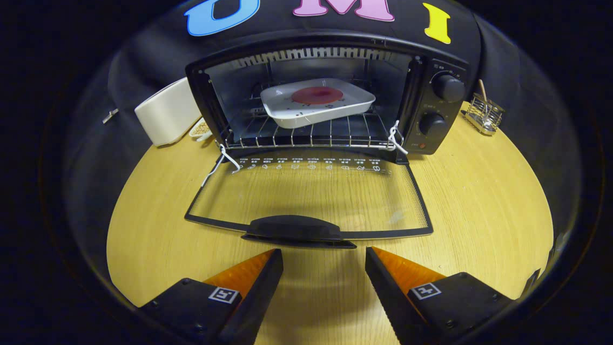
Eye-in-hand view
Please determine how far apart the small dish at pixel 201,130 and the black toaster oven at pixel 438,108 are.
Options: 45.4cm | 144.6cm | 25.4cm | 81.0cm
45.4cm
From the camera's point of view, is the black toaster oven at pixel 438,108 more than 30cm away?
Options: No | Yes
No
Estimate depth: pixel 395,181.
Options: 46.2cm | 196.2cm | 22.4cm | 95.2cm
22.4cm
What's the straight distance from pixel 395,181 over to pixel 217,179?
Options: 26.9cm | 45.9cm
26.9cm
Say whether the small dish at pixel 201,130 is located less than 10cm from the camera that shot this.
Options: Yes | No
No
